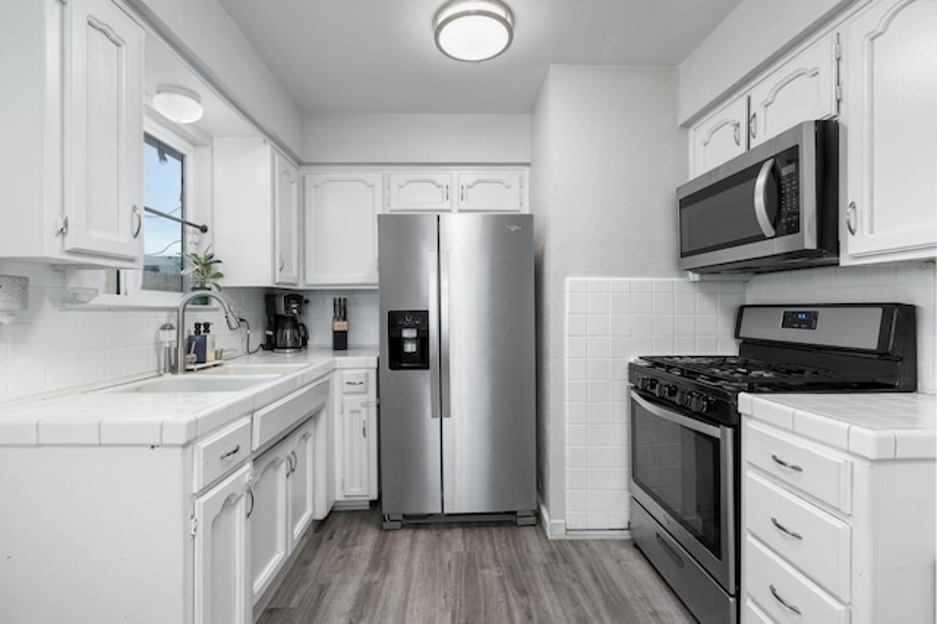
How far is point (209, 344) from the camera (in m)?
2.348
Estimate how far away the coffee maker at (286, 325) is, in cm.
305.7
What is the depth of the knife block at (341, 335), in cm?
305.0
